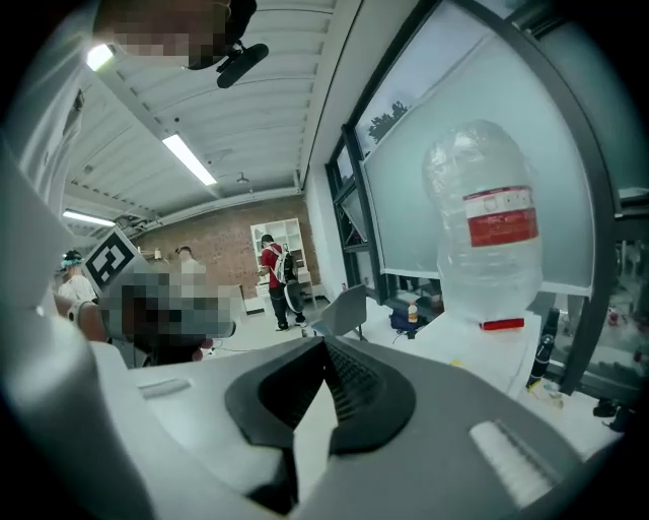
Question: Is the spot at <230, 172> less than 5 m from the camera? Reply YES or NO.
Answer: YES

Question: Is the spot at <347, 345> less than 0.2 m from the camera? Reply YES or NO.
Answer: YES

Question: Is the spot at <305, 359> less than 0.2 m from the camera? Reply YES or NO.
Answer: YES

Question: Is the spot at <305, 282> less than 2 m from the camera? Reply YES or NO.
Answer: NO

Question: Is the spot at <445, 218> less than 0.53 m from the camera? Reply YES or NO.
Answer: YES

Question: Is the spot at <315, 311> less than 6.7 m from the camera? Reply YES or NO.
Answer: YES

Question: What's the z-distance of the spot at <332, 171> from the camera, in m?
Answer: 2.49

